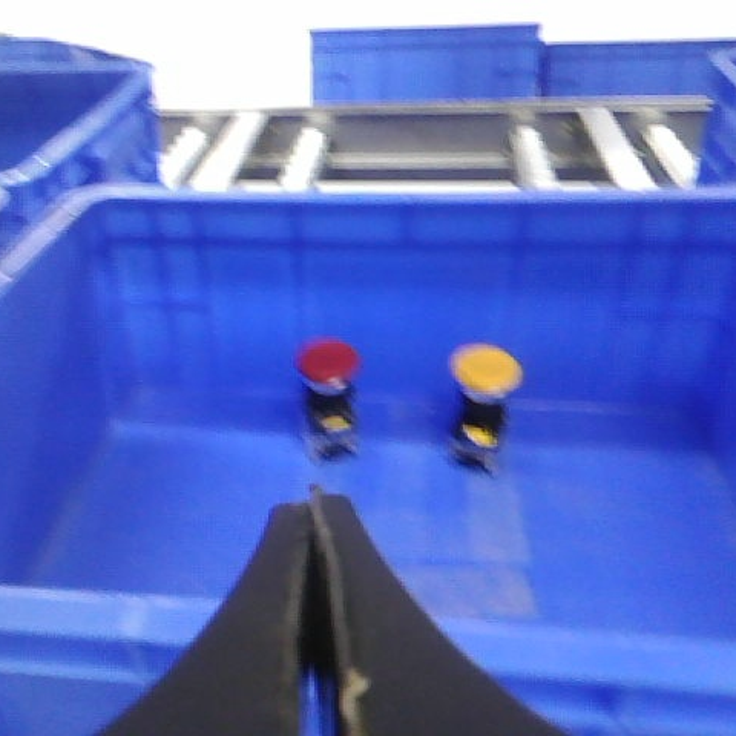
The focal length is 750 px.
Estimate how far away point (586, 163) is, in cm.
100.0
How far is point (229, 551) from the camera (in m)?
0.447
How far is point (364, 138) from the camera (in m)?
1.091
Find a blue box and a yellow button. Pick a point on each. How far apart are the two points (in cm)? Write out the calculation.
Blue box: pixel (382, 65), depth ≈ 142.2 cm
Yellow button: pixel (483, 368), depth ≈ 44.7 cm
Difference in the image plane ≈ 54.7 cm
Depth difference = 142.2 - 44.7 = 97.5 cm
Total distance = √(difference in the image plane² + depth difference²) = √(54.7² + 97.5²) = 111.8 cm
